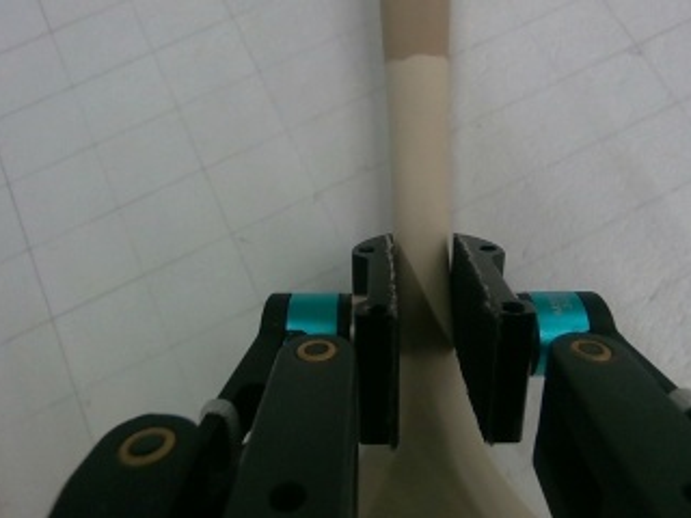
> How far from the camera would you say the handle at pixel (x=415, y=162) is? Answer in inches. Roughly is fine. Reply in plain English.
The handle at pixel (x=415, y=162) lies at roughly 4 in from the camera.
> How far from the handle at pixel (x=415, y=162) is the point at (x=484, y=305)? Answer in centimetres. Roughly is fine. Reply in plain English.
Measured point to point, the point at (x=484, y=305) and the handle at pixel (x=415, y=162) are 4 cm apart.
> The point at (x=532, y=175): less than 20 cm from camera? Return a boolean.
true
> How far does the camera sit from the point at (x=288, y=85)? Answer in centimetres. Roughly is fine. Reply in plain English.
The range from the camera to the point at (x=288, y=85) is 13 cm.
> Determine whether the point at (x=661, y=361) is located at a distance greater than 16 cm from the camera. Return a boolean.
false
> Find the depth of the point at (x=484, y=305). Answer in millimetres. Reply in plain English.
Measured from the camera, the point at (x=484, y=305) is 71 mm away.
